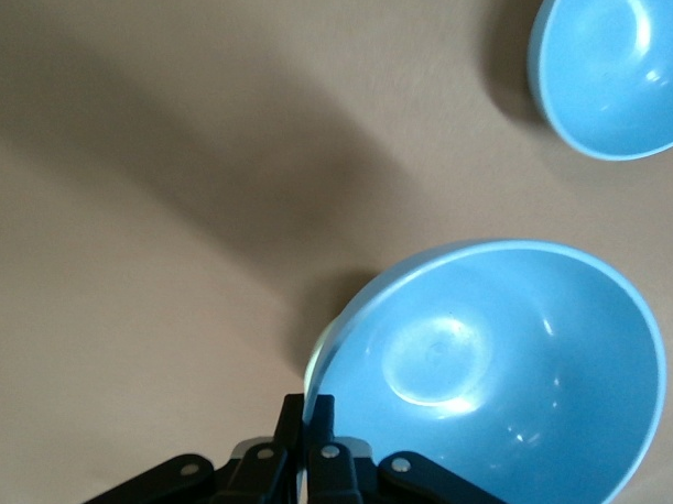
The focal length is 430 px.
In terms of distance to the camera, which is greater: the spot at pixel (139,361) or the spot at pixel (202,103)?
the spot at pixel (139,361)

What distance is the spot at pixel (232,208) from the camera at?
~322 millimetres

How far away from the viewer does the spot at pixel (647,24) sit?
~275 millimetres

